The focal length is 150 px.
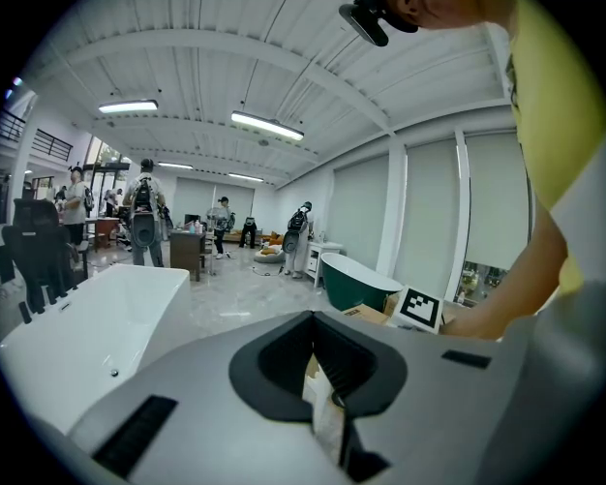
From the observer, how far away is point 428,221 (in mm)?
1561

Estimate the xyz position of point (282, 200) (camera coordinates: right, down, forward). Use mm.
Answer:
(-782, -1557, 5331)

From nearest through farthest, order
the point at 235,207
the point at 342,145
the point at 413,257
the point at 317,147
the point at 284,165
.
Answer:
the point at 413,257 < the point at 342,145 < the point at 317,147 < the point at 284,165 < the point at 235,207

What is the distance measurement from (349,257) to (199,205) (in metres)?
4.921

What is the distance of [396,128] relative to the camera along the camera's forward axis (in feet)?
5.206

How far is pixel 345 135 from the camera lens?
232.4 cm

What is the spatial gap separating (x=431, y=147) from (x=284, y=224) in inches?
178.25

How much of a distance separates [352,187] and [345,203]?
0.377 m

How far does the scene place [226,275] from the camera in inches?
95.94

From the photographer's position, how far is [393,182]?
1.859 m

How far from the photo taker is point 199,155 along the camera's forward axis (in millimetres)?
3468

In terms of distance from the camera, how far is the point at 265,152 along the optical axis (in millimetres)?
3393

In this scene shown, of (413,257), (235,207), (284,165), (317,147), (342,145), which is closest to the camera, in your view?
(413,257)

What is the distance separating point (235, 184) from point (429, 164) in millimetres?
5174

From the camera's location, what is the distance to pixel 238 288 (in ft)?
6.690

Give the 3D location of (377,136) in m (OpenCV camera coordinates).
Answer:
(1.222, -1.769, 1.959)

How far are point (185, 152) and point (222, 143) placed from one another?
4.862 ft

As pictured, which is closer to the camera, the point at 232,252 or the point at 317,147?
the point at 317,147

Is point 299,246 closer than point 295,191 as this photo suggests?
Yes

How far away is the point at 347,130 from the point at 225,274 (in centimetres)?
342.0

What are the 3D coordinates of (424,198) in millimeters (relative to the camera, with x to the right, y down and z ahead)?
(1649, -595, 1593)

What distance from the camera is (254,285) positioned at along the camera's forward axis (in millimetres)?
2288

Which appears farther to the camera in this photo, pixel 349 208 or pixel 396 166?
pixel 349 208
